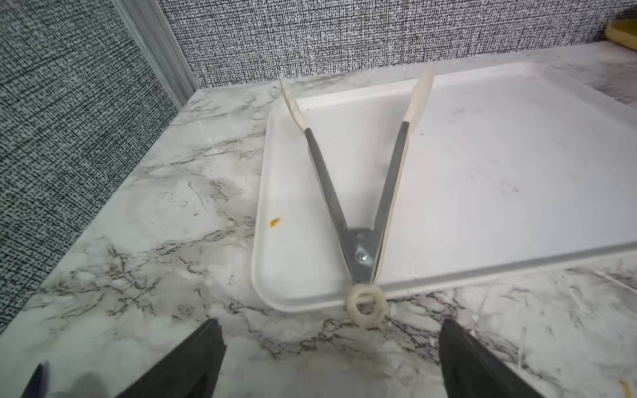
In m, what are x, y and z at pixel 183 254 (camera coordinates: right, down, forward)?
(-0.119, 0.041, 0.187)

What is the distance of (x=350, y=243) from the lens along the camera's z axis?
14.5 cm

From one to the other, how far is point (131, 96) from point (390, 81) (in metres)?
0.404

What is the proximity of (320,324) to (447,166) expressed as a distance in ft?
0.572

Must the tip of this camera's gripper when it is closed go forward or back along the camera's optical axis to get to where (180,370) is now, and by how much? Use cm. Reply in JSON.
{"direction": "back", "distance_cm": 2.6}

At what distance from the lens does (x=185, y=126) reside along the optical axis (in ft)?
1.059

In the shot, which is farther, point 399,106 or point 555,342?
point 399,106

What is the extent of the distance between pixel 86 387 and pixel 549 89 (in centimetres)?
51.1

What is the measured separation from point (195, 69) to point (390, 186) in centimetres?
45.3

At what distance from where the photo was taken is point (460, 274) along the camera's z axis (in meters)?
0.151

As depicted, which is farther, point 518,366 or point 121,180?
point 121,180

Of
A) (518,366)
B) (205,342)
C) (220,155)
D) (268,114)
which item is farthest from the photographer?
(268,114)

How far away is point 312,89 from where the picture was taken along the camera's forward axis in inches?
13.86

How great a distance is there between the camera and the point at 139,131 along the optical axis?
35.6cm

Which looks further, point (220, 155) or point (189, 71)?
point (189, 71)

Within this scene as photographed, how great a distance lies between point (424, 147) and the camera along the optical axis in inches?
9.19

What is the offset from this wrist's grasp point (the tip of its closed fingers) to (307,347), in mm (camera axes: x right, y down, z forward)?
(-12, 32, 40)

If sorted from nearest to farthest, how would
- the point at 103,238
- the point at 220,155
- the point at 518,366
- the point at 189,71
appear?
1. the point at 518,366
2. the point at 103,238
3. the point at 220,155
4. the point at 189,71

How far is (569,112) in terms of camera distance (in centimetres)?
24.6

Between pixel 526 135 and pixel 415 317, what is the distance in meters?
0.220

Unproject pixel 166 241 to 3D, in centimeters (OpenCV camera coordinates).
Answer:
(-14.1, 3.3, 19.7)

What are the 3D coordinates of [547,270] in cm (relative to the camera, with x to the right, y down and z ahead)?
(14.8, 4.2, 14.8)

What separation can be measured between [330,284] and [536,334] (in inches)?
4.84

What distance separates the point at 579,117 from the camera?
0.239 metres

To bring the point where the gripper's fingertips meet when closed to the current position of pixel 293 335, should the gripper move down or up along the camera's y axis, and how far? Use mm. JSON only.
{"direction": "down", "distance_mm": 28}

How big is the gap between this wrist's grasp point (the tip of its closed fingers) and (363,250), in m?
0.057

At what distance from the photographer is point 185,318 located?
154 mm
